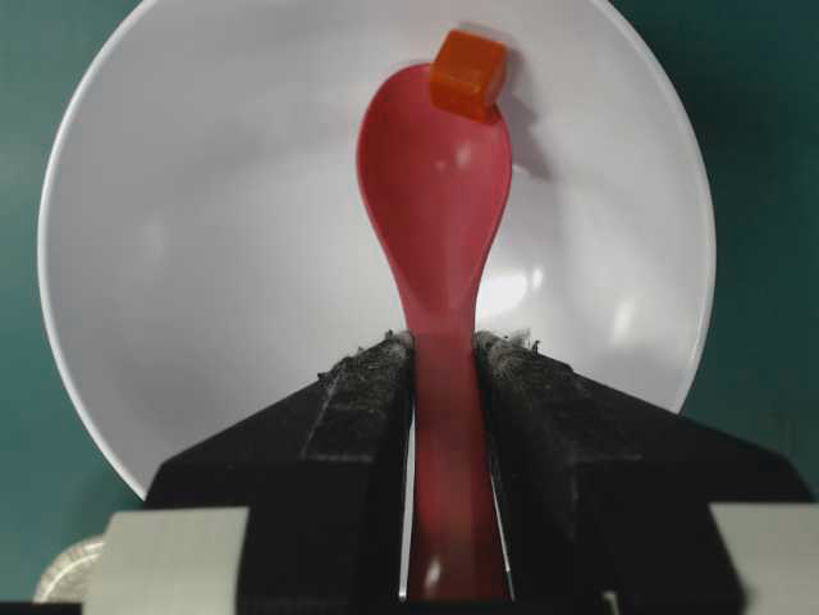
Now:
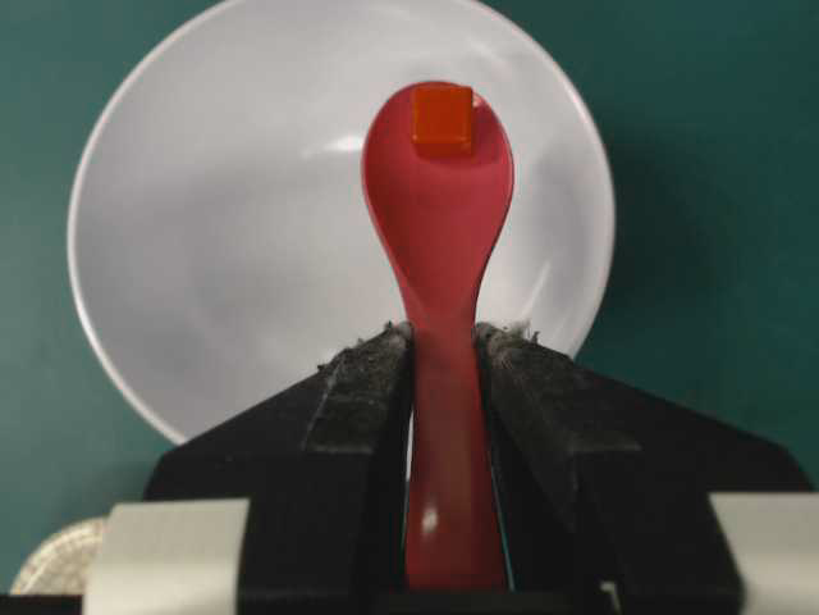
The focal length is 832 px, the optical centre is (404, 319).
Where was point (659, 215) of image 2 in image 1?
[758, 195]
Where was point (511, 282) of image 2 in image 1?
[562, 309]
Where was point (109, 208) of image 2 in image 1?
[81, 236]
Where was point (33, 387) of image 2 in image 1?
[39, 365]
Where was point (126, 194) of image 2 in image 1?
[99, 213]
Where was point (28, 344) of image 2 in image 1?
[28, 317]
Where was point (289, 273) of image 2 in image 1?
[305, 263]
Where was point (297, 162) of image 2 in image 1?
[311, 126]
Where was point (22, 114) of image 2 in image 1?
out of view
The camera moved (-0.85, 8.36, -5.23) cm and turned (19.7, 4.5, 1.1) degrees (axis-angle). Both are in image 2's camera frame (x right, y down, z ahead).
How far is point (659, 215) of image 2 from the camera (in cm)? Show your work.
In image 1: (758, 195)
Lens distortion: small
Without the rotation = (758, 195) rotated by (-19.7, -4.5, -1.1) degrees = (685, 478)
Parallax in y = 478 − 215 = 263 px
Pixels from centre = 478 − 319 = 159 px
Depth = (focal length × move down − pixels from centre × move ahead) ÷ parallax = (832 × 8.36 − 159 × (-5.23)) ÷ 263 = (6955.52 − (-831.57)) ÷ 263 = 7787.09 ÷ 263 = 29.6 cm
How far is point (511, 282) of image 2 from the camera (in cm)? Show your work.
In image 1: (562, 309)
Lens distortion: small
Without the rotation = (562, 309) rotated by (-19.7, -4.5, -1.1) degrees = (504, 601)
Parallax in y = 601 − 282 = 319 px
Pixels from centre = 601 − 319 = 282 px
Depth = (focal length × move down − pixels from centre × move ahead) ÷ parallax = (832 × 8.36 − 282 × (-5.23)) ÷ 319 = (6955.52 − (-1474.86)) ÷ 319 = 8430.38 ÷ 319 = 26.4 cm
